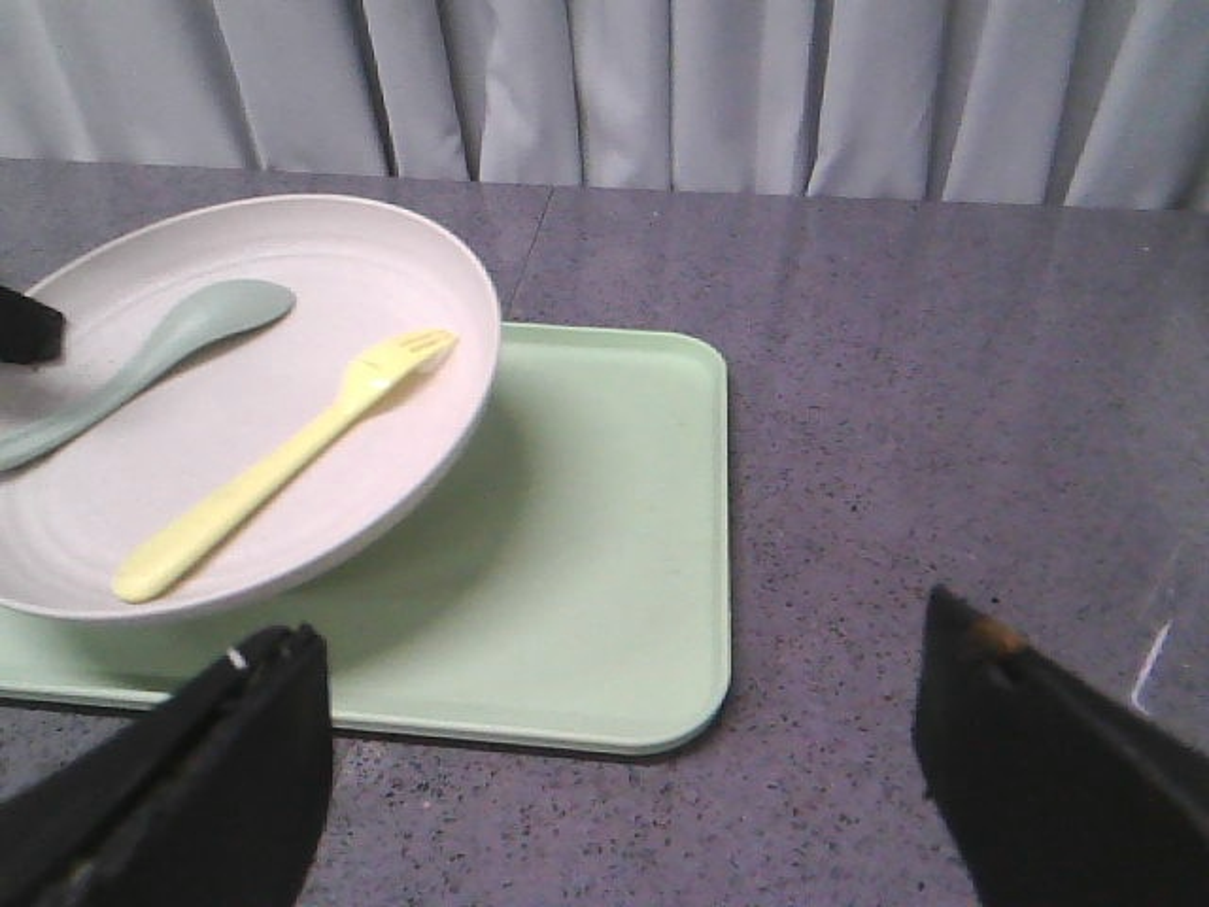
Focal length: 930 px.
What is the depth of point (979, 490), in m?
0.429
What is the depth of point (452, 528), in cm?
40.0
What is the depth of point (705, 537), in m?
0.397
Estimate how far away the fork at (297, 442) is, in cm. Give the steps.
True size: about 16.4 cm
Opposite edges: (115, 594), (435, 329)
Size in pixels = sqrt((435 - 115)^2 + (594 - 329)^2) = 415 px
Depth = focal length * true size / size in pixels = 930 * 16.4 / 415 = 36.8 cm
